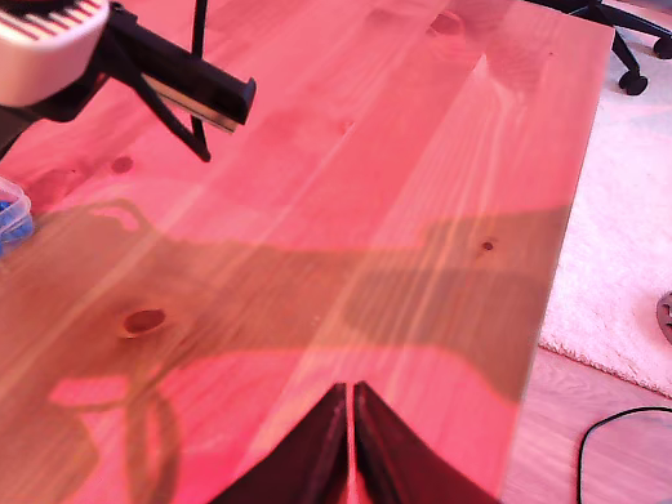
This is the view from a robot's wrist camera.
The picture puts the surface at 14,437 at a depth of 20cm.
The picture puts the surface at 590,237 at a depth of 130cm.
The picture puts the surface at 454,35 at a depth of 45cm.
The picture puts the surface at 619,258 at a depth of 126cm.
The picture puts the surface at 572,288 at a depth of 118cm.
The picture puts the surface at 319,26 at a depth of 43cm.
